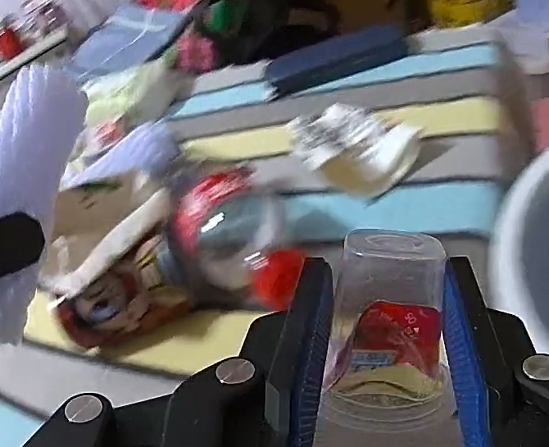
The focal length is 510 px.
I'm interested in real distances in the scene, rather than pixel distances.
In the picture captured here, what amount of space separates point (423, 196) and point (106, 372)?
0.721 feet

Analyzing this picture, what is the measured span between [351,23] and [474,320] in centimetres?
117.0

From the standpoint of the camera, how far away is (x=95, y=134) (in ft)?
1.72

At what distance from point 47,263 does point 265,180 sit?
6.90 inches

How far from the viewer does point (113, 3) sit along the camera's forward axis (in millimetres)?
1477

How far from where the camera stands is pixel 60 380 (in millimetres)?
296

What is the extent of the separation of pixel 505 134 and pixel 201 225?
218 mm

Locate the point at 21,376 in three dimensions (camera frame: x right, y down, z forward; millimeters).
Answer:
(-179, 110, 311)

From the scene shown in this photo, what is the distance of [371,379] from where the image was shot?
0.11m

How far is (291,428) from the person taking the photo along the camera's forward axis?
0.07m

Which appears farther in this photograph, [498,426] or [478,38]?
[478,38]

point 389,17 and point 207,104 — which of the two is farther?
point 389,17

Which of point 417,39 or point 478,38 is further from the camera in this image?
point 417,39

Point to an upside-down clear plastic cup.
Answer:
(388, 328)

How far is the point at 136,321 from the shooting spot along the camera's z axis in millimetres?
282

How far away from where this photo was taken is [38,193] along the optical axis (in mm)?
157

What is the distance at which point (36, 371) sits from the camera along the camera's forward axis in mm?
311

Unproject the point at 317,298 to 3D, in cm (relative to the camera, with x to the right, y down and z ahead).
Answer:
(0.8, 1.5, 10.3)
